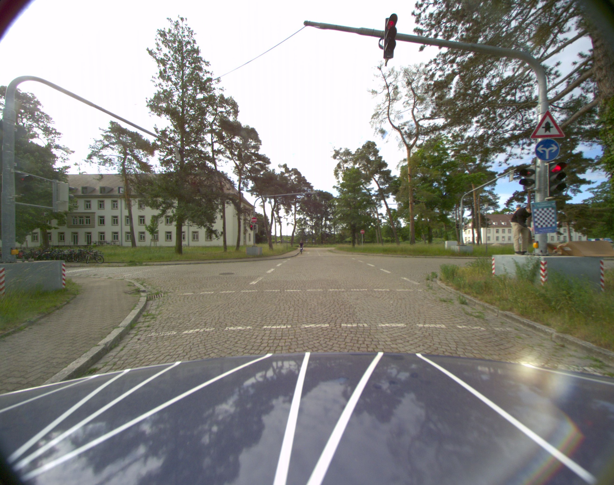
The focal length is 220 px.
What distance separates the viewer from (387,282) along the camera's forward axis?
28.9 feet

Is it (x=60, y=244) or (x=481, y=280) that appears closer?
(x=481, y=280)

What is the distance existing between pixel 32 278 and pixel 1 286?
31.1 inches

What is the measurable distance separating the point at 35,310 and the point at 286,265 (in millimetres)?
11200

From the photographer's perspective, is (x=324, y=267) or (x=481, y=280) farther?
(x=324, y=267)

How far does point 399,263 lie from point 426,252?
10202 millimetres

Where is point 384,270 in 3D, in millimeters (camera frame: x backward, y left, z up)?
(-12670, -4474, -1509)

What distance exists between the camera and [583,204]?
2442 cm

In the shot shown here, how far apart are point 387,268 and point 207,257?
661 inches

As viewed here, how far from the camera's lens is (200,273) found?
12027 millimetres

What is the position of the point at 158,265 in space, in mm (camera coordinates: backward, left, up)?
(-16089, 11142, -1524)

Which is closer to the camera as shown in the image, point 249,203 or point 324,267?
point 324,267

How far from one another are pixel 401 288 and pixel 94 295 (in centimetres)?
1033

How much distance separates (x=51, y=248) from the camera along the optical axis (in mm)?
18545

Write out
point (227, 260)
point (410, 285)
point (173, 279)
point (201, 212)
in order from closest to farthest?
point (410, 285) → point (173, 279) → point (201, 212) → point (227, 260)

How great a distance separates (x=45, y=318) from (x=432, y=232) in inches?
1576

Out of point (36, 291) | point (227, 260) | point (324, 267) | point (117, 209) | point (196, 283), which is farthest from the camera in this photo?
point (117, 209)

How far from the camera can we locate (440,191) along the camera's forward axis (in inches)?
1475

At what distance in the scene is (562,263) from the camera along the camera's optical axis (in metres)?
5.35

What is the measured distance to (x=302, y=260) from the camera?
19.0 m

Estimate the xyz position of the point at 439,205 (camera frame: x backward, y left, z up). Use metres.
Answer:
(-36.82, -22.36, 6.66)

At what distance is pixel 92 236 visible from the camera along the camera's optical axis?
2037 inches

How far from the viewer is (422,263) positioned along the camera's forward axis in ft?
54.1
